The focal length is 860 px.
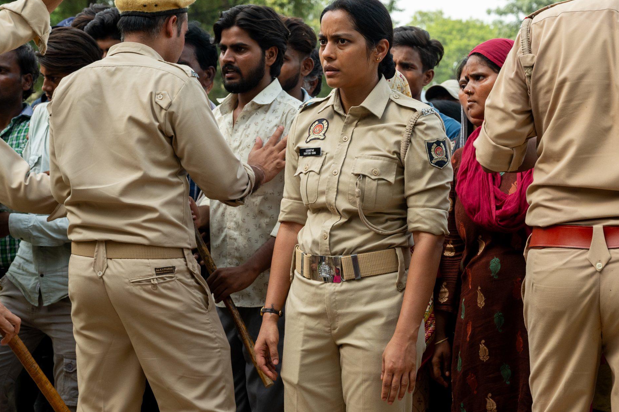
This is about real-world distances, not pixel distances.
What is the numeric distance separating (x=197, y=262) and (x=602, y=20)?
214cm

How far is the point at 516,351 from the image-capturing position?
3.64 meters

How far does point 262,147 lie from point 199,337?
98 centimetres

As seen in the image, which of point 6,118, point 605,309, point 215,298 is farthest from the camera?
point 6,118

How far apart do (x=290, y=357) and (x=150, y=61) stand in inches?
53.5

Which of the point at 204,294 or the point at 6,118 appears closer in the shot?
the point at 204,294

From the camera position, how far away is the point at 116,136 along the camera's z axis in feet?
11.3

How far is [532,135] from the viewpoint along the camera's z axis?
2.94 m

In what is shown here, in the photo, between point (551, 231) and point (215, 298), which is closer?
point (551, 231)

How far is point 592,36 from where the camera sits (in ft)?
8.86

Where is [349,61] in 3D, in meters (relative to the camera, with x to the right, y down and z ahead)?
(0.15, -0.55, 3.26)

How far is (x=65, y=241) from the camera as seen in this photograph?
447 cm

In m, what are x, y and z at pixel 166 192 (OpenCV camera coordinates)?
(-0.59, -0.06, 3.54)

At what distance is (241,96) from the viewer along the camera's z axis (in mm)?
4472

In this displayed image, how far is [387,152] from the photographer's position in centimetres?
319

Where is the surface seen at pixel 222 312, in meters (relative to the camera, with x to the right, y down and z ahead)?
(-0.44, 0.54, 4.35)

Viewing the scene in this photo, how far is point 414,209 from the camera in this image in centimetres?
312

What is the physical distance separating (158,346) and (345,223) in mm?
952

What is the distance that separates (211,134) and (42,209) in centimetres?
102

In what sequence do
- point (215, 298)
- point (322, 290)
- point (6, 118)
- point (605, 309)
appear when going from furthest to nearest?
point (6, 118) → point (215, 298) → point (322, 290) → point (605, 309)

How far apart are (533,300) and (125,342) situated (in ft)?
5.64

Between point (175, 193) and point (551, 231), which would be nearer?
point (551, 231)

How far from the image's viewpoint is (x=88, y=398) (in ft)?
11.9
